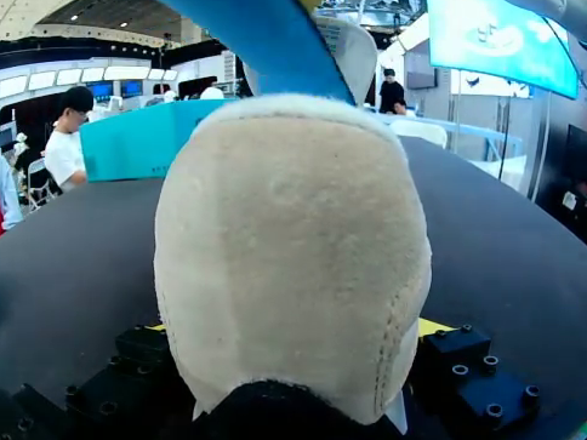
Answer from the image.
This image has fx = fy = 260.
[INFO] camera range to the spot at 476,383 (cm): 5
[INFO] nearer to lens (the spot at 114,52 / the spot at 488,274): spot at 488,274
[INFO] the spot at 454,125 camera distance (cm): 170
[INFO] Distance (the spot at 412,32, the spot at 112,184) (cm): 666
